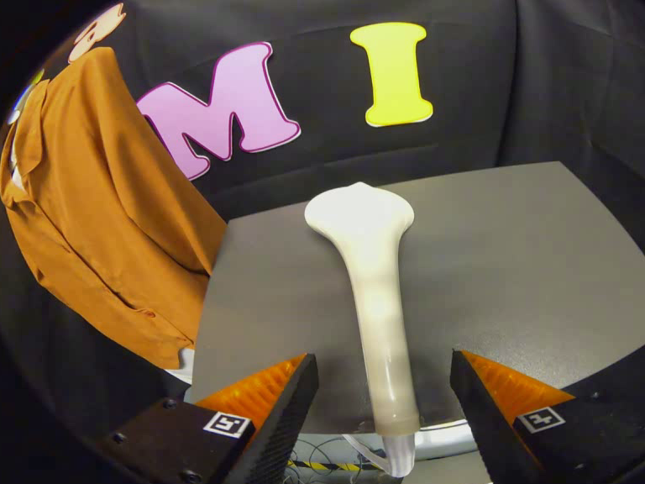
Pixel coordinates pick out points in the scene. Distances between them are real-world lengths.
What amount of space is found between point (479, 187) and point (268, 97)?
492mm

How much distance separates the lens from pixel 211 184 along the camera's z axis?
72.0 cm

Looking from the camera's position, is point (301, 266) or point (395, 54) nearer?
point (301, 266)

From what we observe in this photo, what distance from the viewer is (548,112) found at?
0.41 meters

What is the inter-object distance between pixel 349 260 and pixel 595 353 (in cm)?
24.5

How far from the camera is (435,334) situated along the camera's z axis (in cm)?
19.8

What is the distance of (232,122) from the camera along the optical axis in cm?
57.3

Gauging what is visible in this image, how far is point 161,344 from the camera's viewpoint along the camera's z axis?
1.318ft

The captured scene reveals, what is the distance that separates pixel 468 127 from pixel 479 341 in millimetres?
628

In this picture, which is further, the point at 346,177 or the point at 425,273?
the point at 346,177

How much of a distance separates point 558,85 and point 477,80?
20.4 cm

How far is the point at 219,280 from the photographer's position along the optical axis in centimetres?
31.7

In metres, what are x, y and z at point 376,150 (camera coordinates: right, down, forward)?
(0.124, -0.258, 0.633)

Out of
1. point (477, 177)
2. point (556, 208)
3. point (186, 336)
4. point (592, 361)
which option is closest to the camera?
point (592, 361)

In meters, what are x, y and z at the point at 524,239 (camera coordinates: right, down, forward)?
(0.198, -0.003, 0.220)

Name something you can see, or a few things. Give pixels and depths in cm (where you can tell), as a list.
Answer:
- orange garment (101, 217)
- white garment steamer (379, 301): 21.0 cm

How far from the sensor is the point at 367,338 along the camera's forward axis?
0.20 m

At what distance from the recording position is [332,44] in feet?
1.38
